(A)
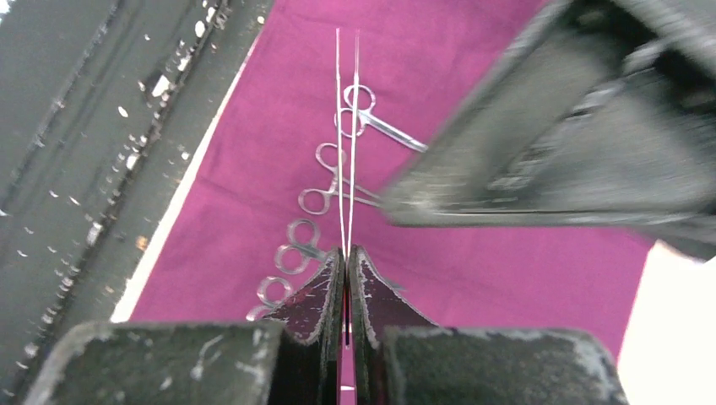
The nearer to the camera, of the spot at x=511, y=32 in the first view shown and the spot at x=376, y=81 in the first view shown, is the spot at x=376, y=81 in the first view shown.
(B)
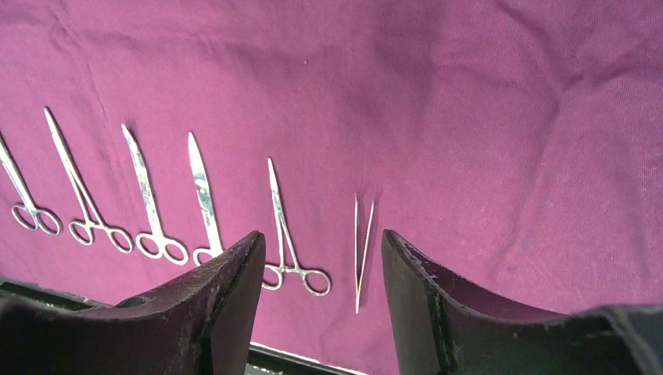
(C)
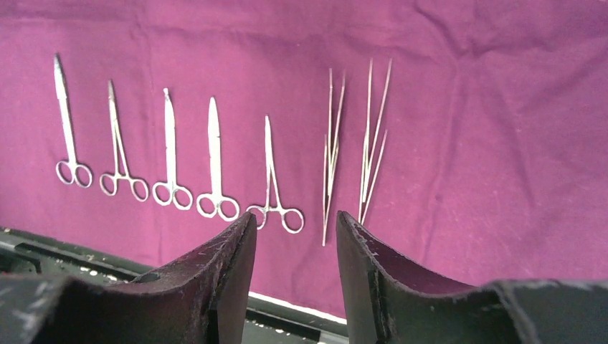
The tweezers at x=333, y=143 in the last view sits 0.294m from the camera.
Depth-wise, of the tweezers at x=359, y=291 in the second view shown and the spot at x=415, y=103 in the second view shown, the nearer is the spot at x=415, y=103 in the second view shown.
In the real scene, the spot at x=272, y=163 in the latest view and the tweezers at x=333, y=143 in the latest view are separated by 0.067m, point to point.
